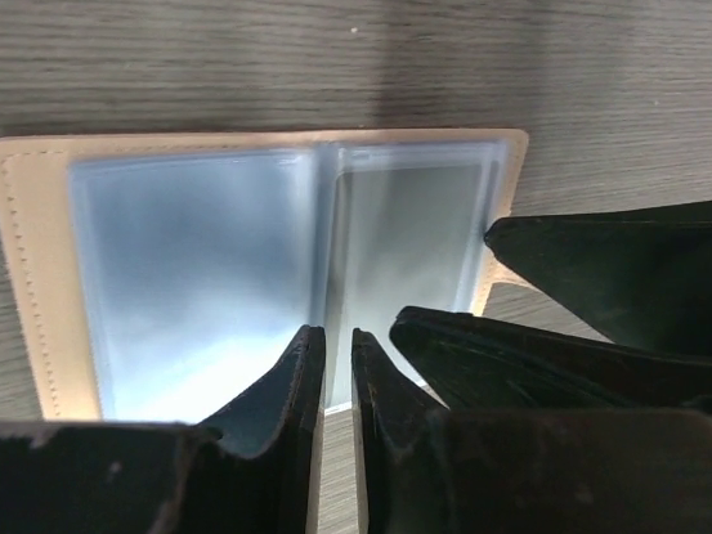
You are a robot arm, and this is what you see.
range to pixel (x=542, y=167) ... 193 mm.
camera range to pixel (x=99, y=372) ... 138 mm.
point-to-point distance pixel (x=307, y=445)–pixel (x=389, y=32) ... 112 mm.
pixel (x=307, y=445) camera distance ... 76 mm.
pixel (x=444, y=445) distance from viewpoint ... 33 mm.
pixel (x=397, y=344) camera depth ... 144 mm.
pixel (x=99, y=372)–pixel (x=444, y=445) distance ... 131 mm.
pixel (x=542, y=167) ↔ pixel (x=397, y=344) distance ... 97 mm.
